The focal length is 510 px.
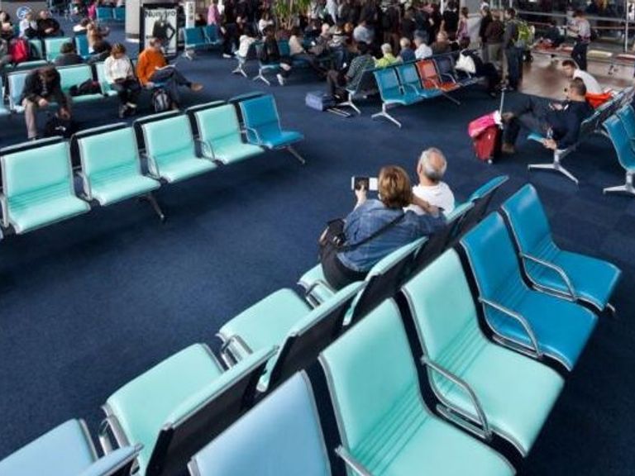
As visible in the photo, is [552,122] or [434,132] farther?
[434,132]

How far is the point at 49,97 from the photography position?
6.53 metres

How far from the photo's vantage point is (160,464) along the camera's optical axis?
1.77 meters

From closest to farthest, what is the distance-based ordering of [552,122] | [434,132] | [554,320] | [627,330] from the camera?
[554,320]
[627,330]
[552,122]
[434,132]

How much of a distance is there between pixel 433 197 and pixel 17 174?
316 cm

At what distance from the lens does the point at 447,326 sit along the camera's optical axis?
2342 mm

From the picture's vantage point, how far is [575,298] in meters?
2.88

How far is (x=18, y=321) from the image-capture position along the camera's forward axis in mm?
3499

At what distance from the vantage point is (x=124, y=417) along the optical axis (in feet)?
6.98

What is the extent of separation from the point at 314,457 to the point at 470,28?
38.9 ft

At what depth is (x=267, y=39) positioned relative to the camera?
9.94 meters

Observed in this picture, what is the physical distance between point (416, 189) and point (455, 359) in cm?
149

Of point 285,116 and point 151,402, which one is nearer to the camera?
point 151,402

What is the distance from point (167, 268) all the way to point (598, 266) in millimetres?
3077

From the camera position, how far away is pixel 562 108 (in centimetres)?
537

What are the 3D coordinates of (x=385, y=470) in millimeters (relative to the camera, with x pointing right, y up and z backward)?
(251, -853, -1874)

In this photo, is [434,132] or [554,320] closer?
[554,320]

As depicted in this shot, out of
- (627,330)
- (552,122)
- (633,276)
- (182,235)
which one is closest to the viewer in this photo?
(627,330)

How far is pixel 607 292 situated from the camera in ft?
9.49

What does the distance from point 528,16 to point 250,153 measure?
41.5 feet

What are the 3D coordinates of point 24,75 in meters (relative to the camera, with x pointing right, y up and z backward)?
(-3.71, 2.06, -6.71)

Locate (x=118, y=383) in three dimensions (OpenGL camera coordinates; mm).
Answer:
(-1119, -819, -2961)

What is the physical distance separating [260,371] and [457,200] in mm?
3740
